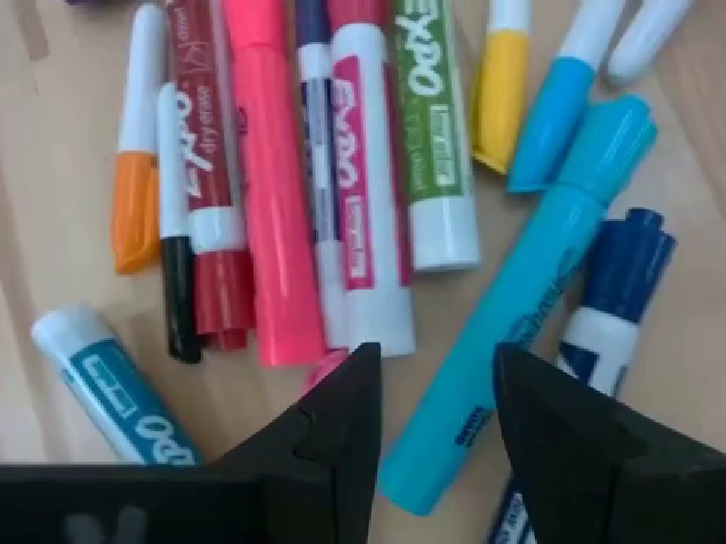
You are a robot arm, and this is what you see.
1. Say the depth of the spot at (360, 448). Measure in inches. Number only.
3.0
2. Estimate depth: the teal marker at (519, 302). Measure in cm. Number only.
12.1
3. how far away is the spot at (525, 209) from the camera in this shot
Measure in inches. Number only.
5.4
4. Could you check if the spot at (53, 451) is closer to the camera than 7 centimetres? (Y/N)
N
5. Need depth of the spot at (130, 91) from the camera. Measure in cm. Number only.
16.0
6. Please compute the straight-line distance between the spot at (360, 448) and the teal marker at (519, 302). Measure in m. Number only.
0.063
